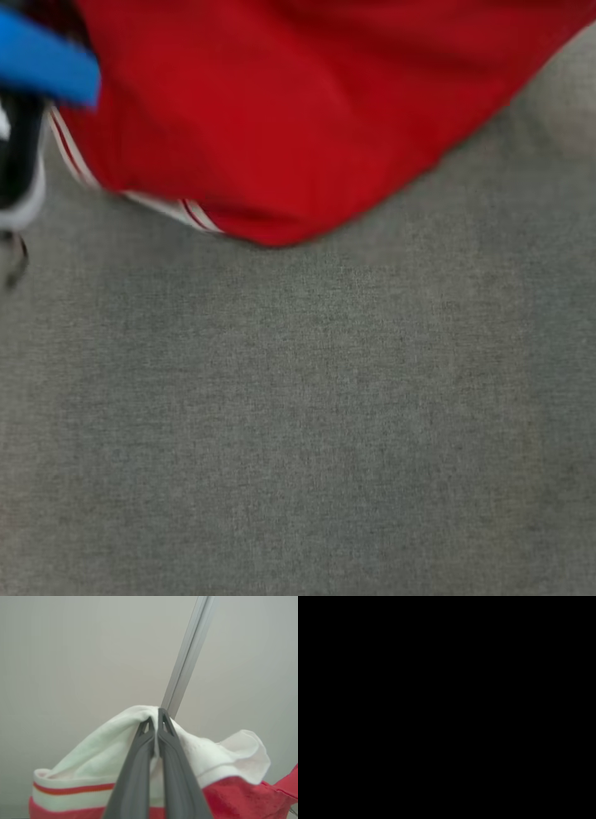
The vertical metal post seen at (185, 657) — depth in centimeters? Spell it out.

forty-five centimetres

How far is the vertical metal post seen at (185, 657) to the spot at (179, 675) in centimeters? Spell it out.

six centimetres

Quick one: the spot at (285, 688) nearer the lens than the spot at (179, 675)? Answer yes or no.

no

